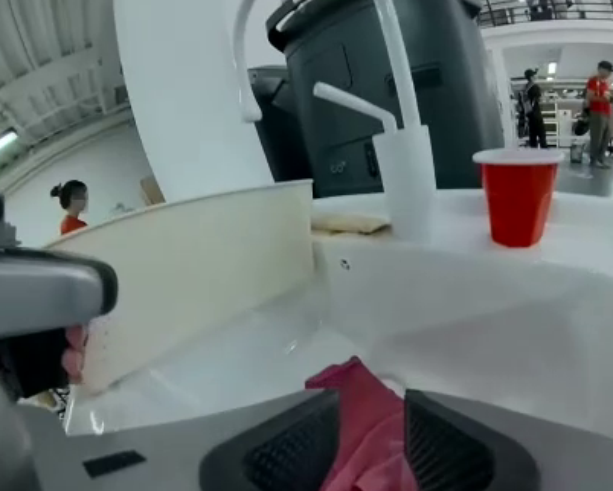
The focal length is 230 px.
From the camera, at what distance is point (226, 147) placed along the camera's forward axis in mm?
554

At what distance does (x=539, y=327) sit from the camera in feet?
0.381

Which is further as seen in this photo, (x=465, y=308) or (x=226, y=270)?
(x=226, y=270)

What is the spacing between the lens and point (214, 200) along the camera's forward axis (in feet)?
0.773

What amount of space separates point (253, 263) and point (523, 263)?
270mm

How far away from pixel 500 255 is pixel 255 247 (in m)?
0.251

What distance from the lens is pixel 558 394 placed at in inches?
3.63

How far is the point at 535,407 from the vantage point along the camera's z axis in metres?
0.108

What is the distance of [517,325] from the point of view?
0.435 ft

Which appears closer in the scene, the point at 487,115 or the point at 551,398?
the point at 551,398

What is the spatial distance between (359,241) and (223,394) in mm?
266

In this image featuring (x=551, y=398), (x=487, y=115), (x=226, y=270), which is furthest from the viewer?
(x=487, y=115)

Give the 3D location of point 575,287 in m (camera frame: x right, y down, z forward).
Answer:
(0.190, 0.023, 0.091)

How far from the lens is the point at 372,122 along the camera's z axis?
0.517 meters

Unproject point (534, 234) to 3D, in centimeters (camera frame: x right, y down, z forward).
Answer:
(18.0, -1.7, 12.9)

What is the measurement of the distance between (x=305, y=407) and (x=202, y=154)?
57.1cm

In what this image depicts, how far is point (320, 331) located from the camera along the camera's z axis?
35.2cm

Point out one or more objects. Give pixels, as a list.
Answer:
- red towel (371, 429)
